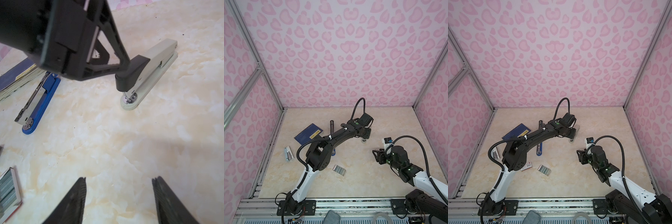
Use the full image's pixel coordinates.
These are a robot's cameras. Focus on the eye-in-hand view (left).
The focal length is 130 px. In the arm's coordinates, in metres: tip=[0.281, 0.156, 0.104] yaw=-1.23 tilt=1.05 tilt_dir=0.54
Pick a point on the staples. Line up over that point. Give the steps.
Staples: at (5, 191)
Going straight down, the gripper lands at: (139, 188)
Offset right in the image ≈ -0.244 m
Offset up in the image ≈ -0.003 m
Image right, in the arm's axes = (cos(yaw), sin(yaw)) = (cos(-1.23), sin(-1.23)) = (0.334, -0.942)
Image up, in the arm's axes = (-sin(yaw), cos(yaw)) = (0.942, 0.334)
Move = offset right × image right + offset up × image up = -0.244 × (0.334, -0.942) + (-0.003) × (0.942, 0.334) = (-0.084, 0.229) m
New position = tip + move = (0.281, 0.156) + (-0.084, 0.229) = (0.197, 0.385) m
Length of the move = √((-0.084)² + 0.229²) = 0.244 m
Lined up to begin with (within 0.02 m)? 0.244 ≥ 0.02, so no
